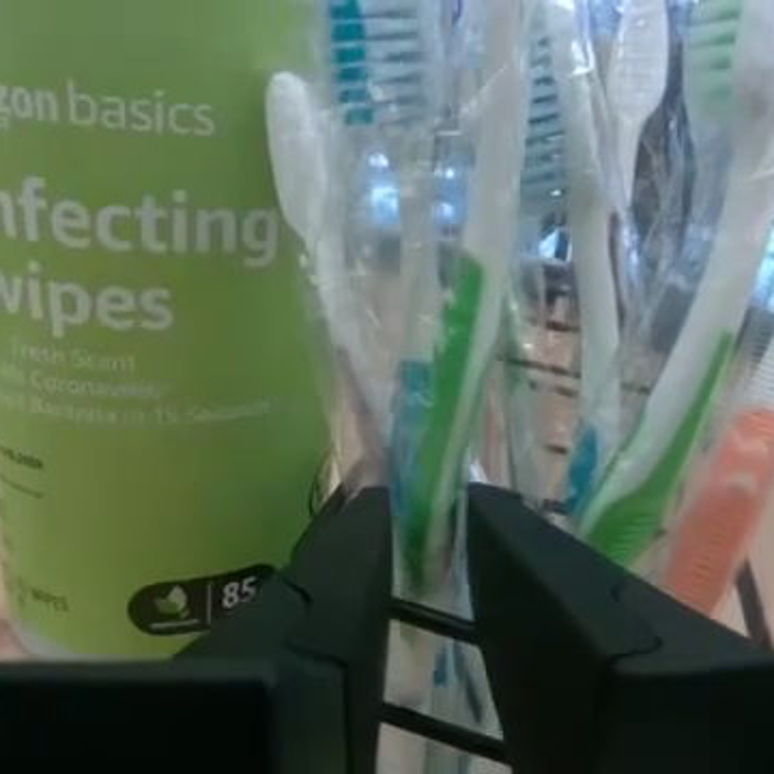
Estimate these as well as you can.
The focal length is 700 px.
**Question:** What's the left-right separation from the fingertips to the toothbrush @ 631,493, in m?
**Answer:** 0.03 meters to the right

